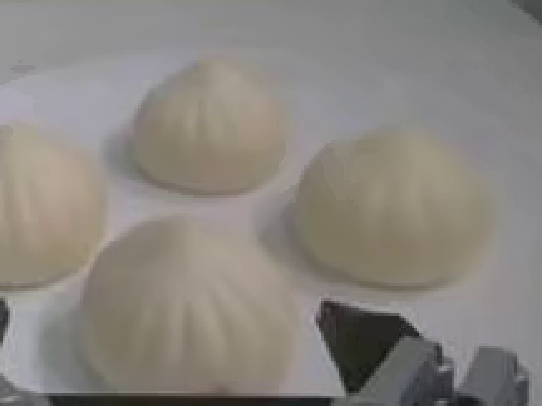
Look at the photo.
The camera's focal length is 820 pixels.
Could you tell me how far apart the point at column 427, row 8 and the point at column 452, row 41 really are? -> 6.3 centimeters
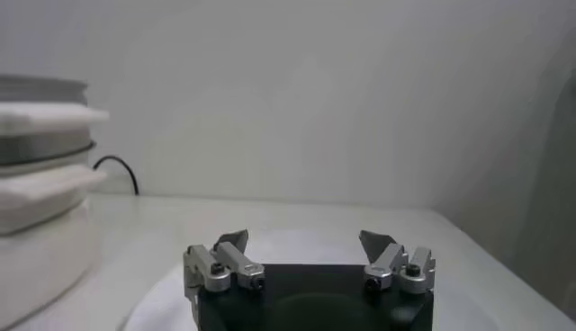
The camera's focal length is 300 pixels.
Could you tell me how far apart the point at column 180, row 136 and the point at column 485, row 154 really are? -> 60.5 centimeters
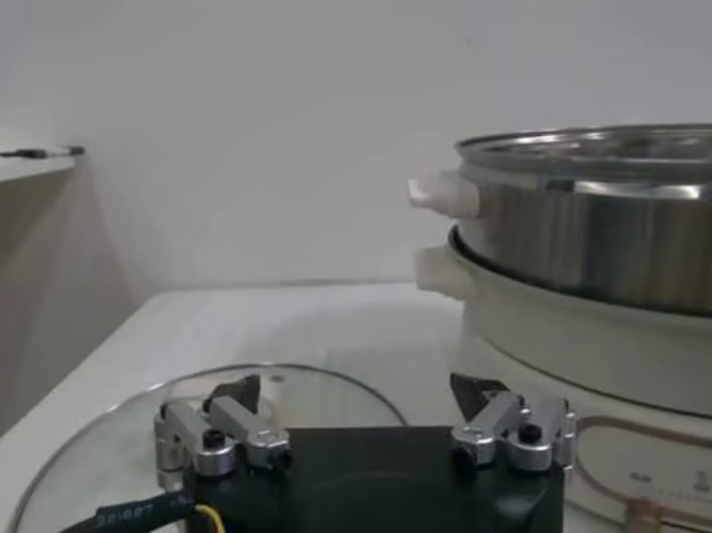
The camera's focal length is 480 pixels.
Could you tell me how far apart the point at column 295, row 45 and the point at column 503, row 39 really are? -> 26.5 centimeters
